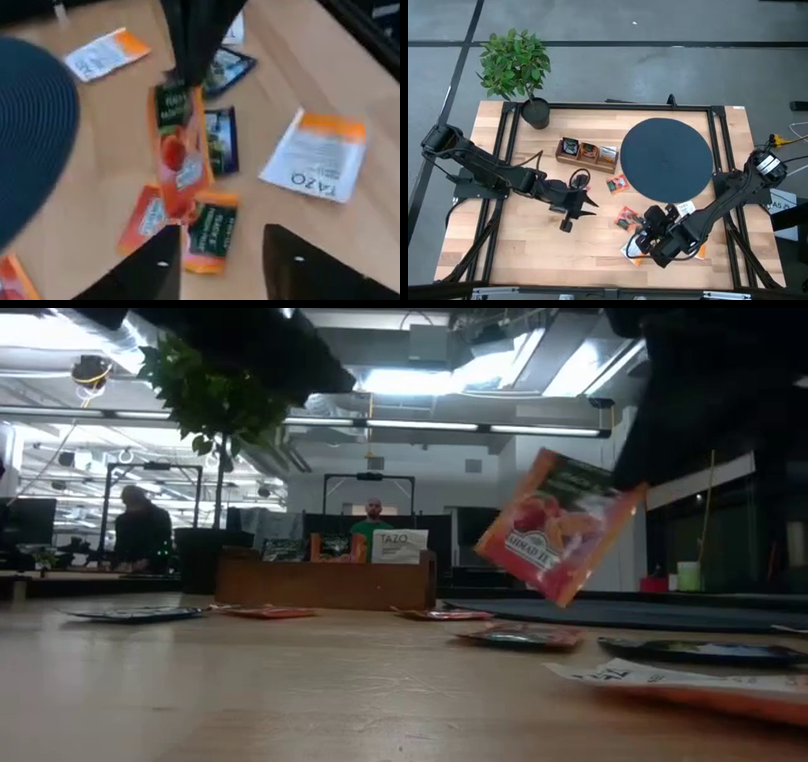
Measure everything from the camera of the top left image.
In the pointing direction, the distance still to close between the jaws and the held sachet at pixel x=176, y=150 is 5.4 inches.
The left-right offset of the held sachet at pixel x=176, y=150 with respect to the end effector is 0.5 inches to the left.
